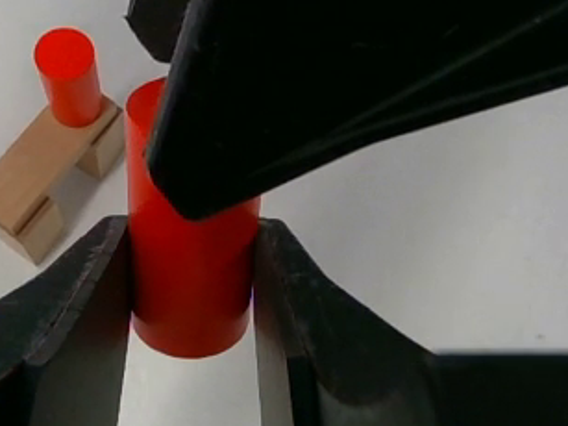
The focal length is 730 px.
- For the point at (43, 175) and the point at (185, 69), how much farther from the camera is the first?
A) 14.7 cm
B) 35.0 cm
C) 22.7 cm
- C
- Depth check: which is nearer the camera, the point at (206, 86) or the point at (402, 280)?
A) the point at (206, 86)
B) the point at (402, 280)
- A
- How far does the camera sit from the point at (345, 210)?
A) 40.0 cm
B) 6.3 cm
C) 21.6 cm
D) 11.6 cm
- A
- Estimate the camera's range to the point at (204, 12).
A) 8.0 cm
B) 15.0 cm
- A
